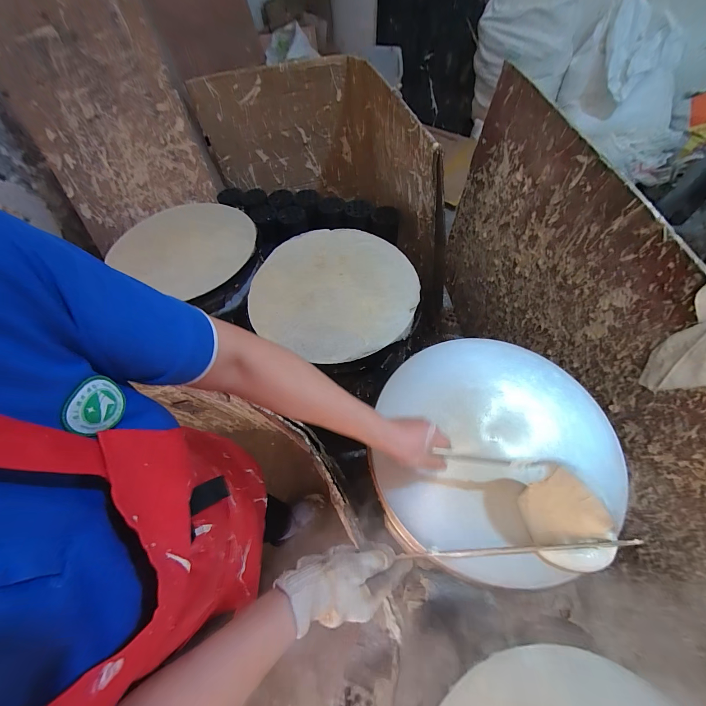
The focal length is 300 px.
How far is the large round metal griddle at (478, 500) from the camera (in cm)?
49.1
